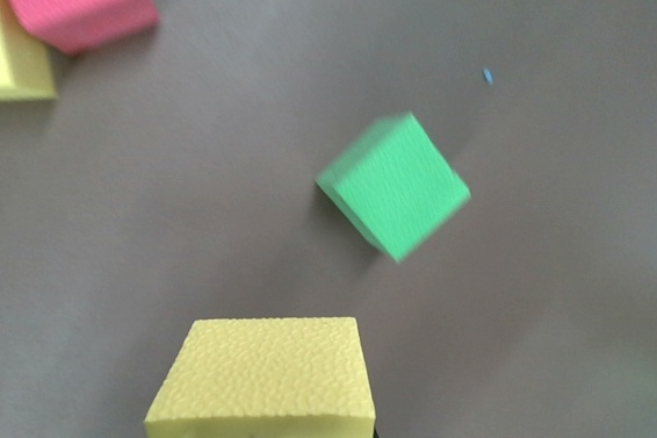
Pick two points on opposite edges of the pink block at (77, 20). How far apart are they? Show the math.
Physical size ~ 7.6 cm
Edges: (19, 20), (158, 20)
Apparent size = 158 - 19 = 139 px
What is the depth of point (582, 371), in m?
0.391
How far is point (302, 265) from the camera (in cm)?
32.6
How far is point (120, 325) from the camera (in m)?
0.318
